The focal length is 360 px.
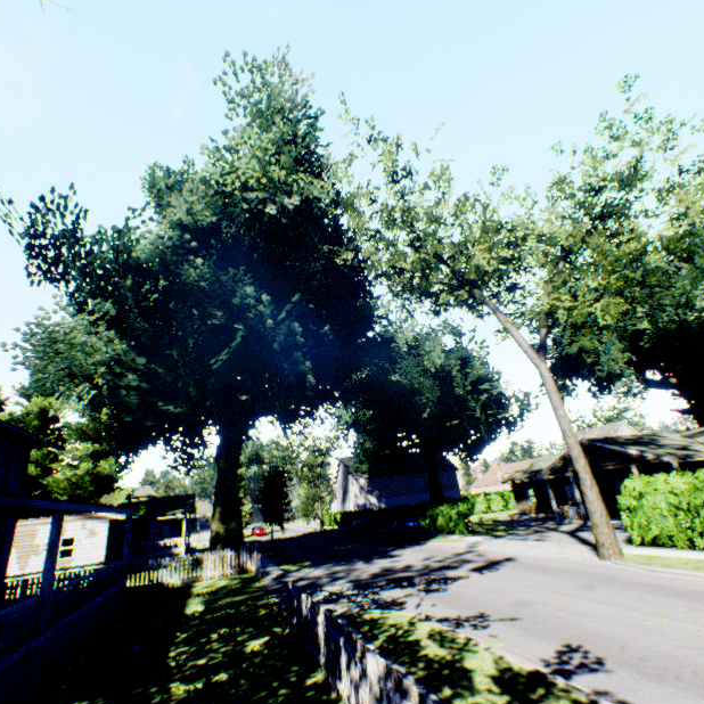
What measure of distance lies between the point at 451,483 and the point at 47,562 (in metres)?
64.8

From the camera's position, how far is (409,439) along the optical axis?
5142cm

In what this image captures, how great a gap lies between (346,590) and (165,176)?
1146 inches

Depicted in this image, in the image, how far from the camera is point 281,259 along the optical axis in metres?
20.5

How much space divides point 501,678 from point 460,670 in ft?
2.76

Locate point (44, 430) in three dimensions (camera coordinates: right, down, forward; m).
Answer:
(-38.20, 9.69, 45.21)

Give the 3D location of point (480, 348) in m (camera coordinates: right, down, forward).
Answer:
(19.54, -0.63, 55.59)

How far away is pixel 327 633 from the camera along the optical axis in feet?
25.1

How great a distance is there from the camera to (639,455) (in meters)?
23.9

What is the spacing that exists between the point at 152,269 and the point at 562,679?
21.8 metres

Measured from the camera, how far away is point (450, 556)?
67.2 feet

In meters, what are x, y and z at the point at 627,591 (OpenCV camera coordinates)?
(8.39, 7.30, 11.09)

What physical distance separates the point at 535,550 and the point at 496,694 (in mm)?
15089

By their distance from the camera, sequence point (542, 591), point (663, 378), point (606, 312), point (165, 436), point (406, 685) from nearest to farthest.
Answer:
1. point (406, 685)
2. point (542, 591)
3. point (606, 312)
4. point (165, 436)
5. point (663, 378)

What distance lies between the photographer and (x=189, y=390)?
19714 millimetres

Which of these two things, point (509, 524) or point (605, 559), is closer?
point (605, 559)

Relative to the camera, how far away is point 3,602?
16.7 m

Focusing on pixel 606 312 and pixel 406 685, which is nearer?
pixel 406 685

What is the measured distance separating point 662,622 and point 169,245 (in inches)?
907

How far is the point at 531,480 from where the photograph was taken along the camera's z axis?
126 feet

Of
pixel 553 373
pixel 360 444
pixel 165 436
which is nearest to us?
pixel 165 436

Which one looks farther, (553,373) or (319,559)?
(553,373)

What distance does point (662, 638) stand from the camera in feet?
25.8
